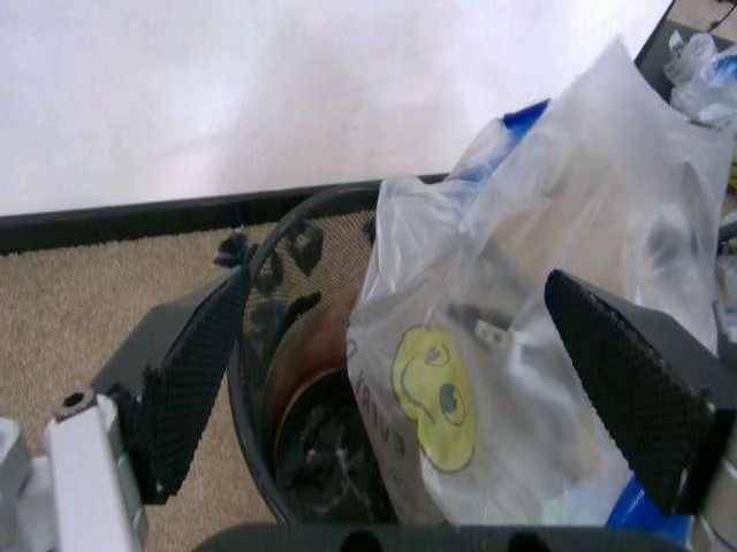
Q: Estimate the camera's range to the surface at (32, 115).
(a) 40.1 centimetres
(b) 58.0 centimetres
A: (a) 40.1 centimetres
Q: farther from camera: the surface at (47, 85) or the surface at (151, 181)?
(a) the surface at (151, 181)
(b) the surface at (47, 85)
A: (a) the surface at (151, 181)
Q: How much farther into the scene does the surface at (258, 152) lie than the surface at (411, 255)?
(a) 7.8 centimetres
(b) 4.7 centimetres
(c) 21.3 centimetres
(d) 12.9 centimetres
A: (c) 21.3 centimetres
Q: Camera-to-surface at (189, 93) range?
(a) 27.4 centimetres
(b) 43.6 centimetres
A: (b) 43.6 centimetres
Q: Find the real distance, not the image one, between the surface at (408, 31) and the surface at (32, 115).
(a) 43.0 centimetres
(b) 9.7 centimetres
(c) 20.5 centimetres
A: (a) 43.0 centimetres
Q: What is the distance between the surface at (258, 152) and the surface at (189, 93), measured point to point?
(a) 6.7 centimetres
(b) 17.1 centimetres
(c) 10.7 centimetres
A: (c) 10.7 centimetres
